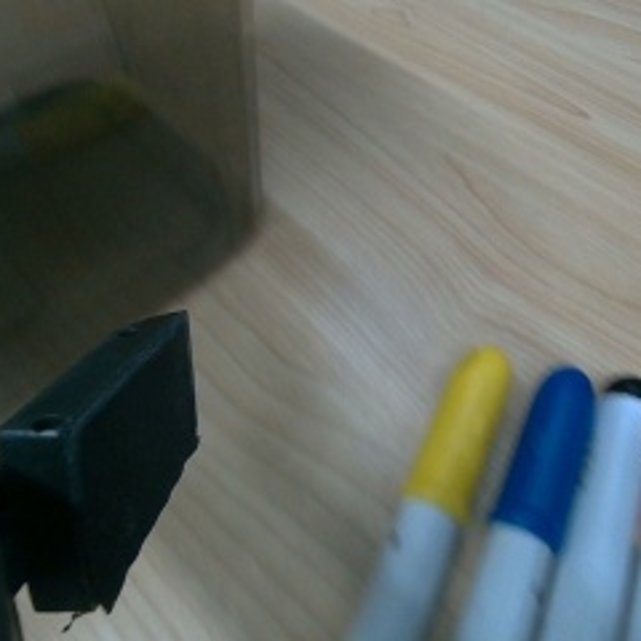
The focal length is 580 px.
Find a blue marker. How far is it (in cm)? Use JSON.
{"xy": [535, 503], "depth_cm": 13.1}
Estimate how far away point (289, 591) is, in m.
0.135
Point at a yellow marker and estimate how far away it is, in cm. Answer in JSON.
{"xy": [396, 612], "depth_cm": 12.0}
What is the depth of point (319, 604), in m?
0.133
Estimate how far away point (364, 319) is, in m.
0.176
